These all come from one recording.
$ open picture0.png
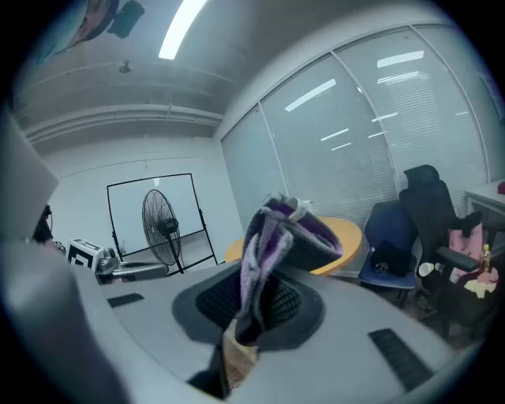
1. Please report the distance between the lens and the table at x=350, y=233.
0.61 m
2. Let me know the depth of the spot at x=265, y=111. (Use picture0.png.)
1.35 m
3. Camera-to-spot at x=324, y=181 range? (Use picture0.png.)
1.06 m
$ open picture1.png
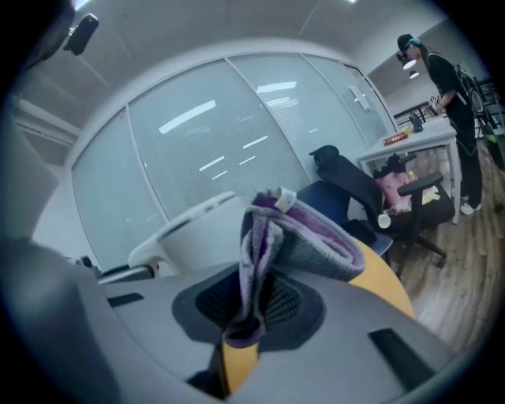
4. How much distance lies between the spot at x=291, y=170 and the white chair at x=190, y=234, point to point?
0.89 m
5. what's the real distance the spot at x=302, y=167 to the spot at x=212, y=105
0.89 m
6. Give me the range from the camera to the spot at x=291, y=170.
0.89 m
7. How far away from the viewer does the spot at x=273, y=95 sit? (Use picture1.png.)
0.86 m
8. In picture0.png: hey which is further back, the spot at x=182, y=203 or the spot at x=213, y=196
The spot at x=213, y=196
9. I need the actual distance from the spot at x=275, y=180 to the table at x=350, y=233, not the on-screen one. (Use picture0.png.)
1.04 m
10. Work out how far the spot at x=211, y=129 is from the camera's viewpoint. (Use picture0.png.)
2.25 m
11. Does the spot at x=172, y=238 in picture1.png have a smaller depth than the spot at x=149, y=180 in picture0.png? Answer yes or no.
Yes
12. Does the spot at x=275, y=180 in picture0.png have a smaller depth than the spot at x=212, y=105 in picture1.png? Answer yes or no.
No
